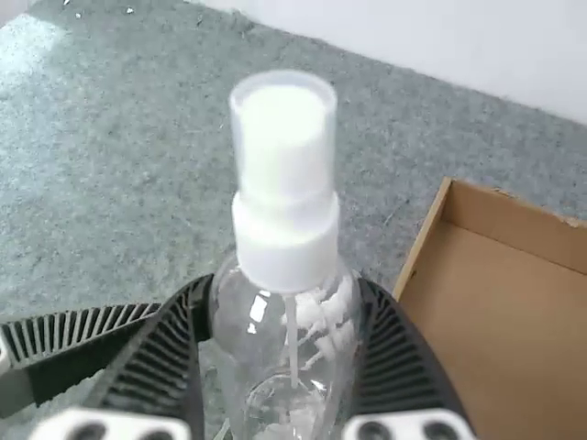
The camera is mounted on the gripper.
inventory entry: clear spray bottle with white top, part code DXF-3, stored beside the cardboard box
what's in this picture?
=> a gripper with black ribbed fingers is holding a clear bottle with a white top over a grey surface, next to a brown cardboard box.
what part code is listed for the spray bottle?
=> DXF-3
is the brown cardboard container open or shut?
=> it's open at the top.
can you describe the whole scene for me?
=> a clear bottle with a white top and a see-through cap is held between two black ribbed fingers. below it is a speckled grey surface, with an open brown cardboard box on the right and a black ribbed piece on the left. a plain white area runs along the top right.
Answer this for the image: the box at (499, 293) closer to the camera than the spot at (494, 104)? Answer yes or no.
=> Yes
